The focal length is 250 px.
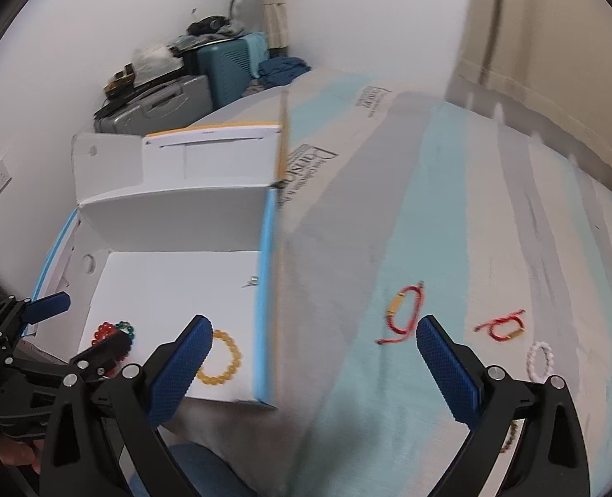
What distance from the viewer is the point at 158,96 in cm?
65.9

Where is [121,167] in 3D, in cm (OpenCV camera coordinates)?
(-37.9, -16.3, 39.8)

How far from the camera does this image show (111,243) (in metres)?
0.356

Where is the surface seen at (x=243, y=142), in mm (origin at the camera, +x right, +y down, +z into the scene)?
(-132, -219, 485)

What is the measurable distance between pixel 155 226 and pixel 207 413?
0.269 meters

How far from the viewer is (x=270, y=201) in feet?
0.910

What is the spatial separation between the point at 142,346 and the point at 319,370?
24.0 cm

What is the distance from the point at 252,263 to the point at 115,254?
0.275 m

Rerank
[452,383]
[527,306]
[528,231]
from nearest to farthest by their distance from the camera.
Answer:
1. [452,383]
2. [527,306]
3. [528,231]

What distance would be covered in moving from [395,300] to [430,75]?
3.553 ft

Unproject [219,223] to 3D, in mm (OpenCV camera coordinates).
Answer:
(-119, -34, 335)

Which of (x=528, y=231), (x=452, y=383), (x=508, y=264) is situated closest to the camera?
(x=452, y=383)

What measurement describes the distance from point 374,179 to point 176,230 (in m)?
0.400

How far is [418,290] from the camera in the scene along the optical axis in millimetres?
334

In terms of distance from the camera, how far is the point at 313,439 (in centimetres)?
22.1

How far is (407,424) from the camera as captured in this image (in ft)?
0.739

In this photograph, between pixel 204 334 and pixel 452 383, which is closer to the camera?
pixel 452 383

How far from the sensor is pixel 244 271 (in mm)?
357

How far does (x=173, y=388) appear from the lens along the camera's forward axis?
71 mm

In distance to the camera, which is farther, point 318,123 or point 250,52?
point 250,52

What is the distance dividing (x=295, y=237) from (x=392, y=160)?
1.144 ft

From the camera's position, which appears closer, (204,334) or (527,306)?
(204,334)

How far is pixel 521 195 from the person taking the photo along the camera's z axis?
0.514m
